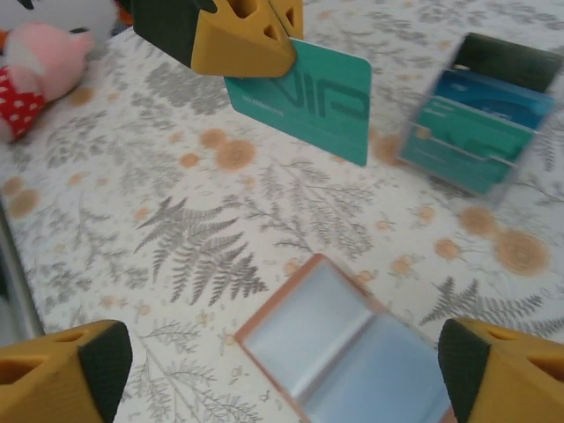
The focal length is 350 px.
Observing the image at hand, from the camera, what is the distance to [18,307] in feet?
1.133

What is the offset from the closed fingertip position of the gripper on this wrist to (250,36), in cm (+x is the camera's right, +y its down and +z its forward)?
(-1.2, -9.6, 2.8)

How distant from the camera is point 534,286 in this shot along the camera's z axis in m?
0.273

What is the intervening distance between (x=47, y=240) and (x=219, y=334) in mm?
236

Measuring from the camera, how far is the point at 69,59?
47.7 cm

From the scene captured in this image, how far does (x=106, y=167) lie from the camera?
42.4 centimetres

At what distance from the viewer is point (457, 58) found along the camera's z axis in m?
0.329

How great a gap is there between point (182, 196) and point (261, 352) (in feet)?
0.616

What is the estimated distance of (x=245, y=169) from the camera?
38.4 cm

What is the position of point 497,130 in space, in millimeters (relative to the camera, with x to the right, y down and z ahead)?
(183, -68, 293)

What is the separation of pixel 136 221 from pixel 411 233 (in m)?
0.282

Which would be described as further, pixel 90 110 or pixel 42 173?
pixel 90 110

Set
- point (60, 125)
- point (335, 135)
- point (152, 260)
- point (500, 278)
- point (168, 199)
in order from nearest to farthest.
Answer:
point (335, 135) → point (500, 278) → point (152, 260) → point (168, 199) → point (60, 125)

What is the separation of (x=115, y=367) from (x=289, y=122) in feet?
0.410

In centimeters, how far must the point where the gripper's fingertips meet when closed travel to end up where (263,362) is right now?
20.4

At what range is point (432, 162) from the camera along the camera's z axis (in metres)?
0.328

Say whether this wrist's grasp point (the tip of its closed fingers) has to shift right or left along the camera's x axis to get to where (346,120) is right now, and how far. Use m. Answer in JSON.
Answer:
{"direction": "right", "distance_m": 0.026}

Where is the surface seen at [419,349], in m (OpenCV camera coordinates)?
(0.101, 0.103, 0.257)

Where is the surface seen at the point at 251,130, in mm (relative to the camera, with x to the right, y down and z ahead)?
(-37, -95, 412)

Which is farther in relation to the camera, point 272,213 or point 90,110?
point 90,110

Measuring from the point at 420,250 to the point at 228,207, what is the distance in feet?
0.626

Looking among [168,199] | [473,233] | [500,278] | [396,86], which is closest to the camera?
[500,278]

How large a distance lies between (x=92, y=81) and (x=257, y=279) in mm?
423

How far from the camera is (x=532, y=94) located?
0.289 m

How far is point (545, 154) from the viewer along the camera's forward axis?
1.078 feet

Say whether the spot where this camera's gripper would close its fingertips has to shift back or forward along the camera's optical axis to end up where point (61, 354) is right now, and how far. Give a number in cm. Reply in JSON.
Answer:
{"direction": "back", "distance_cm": 2.2}
